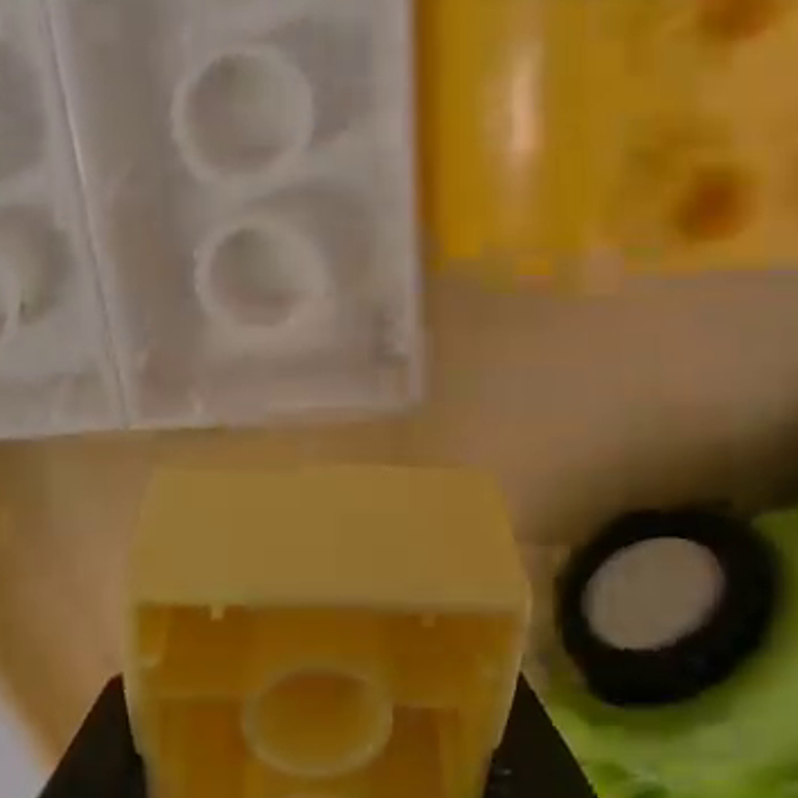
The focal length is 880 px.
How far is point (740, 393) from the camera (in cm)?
11.5
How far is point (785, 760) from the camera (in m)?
0.12
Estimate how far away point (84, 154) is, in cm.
8.8
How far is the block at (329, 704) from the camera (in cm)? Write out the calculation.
Actual span ~ 3.1 cm
Opposite edges: (129, 704), (508, 704)
Span in the image = 508 - 129 = 379 px
Depth = focal length * actual span / span in the image = 880 * 3.1 / 379 = 7.2 cm
